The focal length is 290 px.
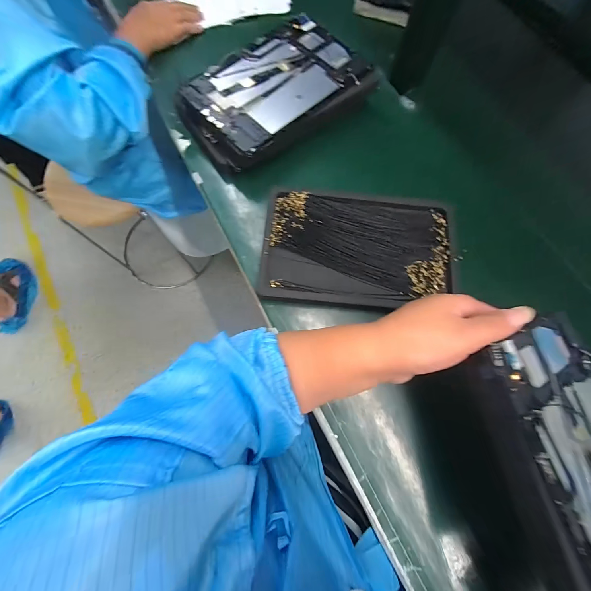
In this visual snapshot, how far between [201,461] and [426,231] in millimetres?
365

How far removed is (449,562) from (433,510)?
0.04 meters

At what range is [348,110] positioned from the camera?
0.43 metres

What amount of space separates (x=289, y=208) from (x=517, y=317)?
275 millimetres

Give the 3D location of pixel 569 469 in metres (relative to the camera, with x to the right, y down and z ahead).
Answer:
(0.206, 0.131, 0.216)

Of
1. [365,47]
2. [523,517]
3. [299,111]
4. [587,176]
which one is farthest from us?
[587,176]

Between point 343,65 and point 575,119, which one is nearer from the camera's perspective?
point 343,65

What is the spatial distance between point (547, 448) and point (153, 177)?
83.1 cm

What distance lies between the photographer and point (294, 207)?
382mm

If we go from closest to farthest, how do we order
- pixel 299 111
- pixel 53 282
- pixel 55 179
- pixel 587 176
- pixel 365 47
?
pixel 299 111 → pixel 365 47 → pixel 587 176 → pixel 55 179 → pixel 53 282

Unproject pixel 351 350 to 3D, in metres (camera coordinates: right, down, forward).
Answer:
(0.042, 0.041, 0.216)

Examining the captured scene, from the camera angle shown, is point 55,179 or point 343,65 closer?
point 343,65

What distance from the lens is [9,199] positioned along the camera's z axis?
1.16m

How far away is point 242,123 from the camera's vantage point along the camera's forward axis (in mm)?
376

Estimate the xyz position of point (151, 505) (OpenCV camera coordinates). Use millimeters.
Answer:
(-65, 95, 129)

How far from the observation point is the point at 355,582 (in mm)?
215

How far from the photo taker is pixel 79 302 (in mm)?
1114

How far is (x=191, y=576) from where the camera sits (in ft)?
0.40

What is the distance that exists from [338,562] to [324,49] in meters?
0.60

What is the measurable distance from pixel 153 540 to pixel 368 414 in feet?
0.86

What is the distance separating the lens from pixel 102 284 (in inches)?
44.87

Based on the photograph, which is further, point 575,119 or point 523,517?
point 575,119

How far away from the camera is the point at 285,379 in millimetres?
216
